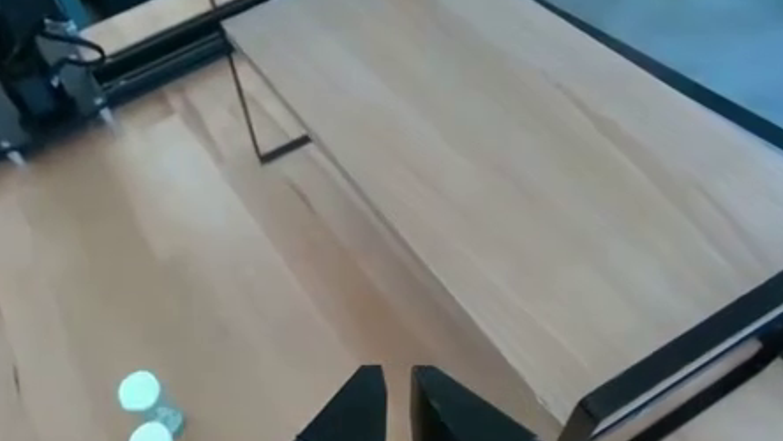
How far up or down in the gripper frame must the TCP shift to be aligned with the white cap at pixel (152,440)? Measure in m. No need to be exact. Move 0.15 m down.
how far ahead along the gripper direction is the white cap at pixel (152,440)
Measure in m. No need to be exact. 0.20 m along the approach axis.
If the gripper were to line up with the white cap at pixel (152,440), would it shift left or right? That's left.
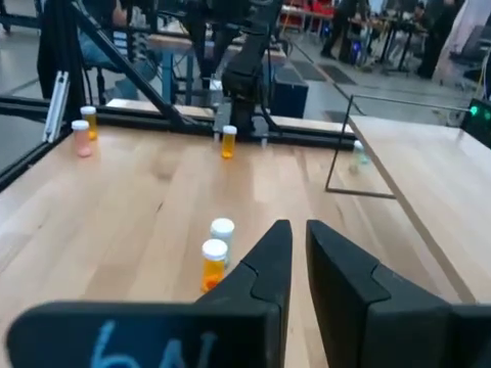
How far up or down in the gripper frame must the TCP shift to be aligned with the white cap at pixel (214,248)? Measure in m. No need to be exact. Move 0.13 m down.
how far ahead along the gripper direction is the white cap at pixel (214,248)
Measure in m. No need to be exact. 0.20 m along the approach axis.
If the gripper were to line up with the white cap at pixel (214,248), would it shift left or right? That's left.
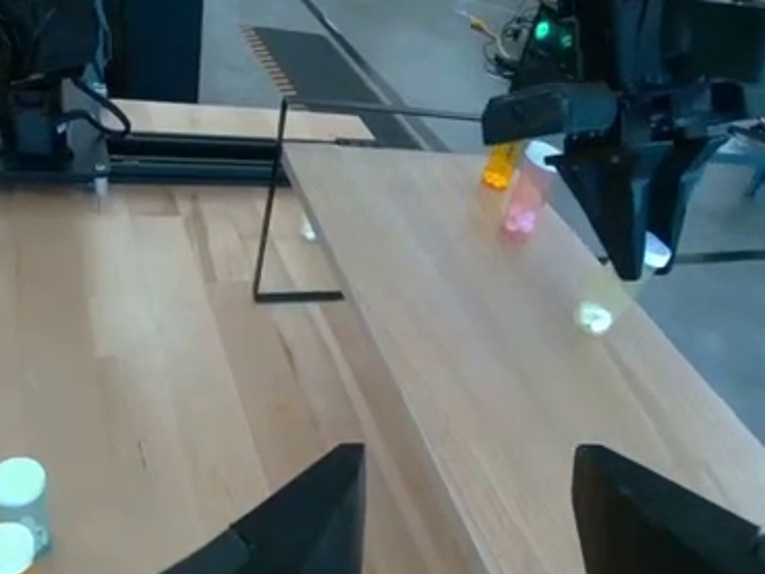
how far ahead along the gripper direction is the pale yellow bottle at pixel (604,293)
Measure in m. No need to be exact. 0.34 m along the approach axis.
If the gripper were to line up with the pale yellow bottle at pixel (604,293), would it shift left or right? That's right.
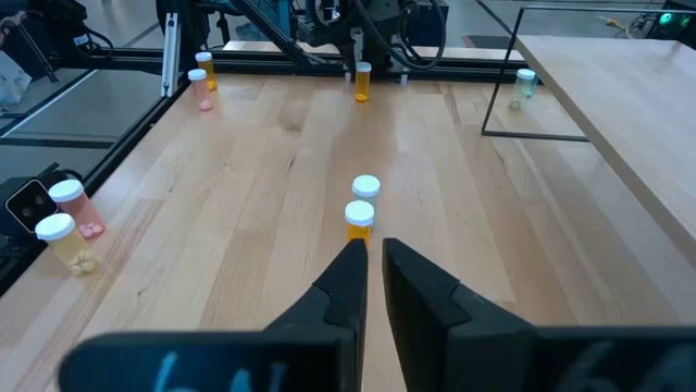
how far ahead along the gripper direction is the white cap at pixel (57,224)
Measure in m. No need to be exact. 0.17 m along the approach axis.
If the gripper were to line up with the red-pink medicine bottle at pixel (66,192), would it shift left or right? That's left.
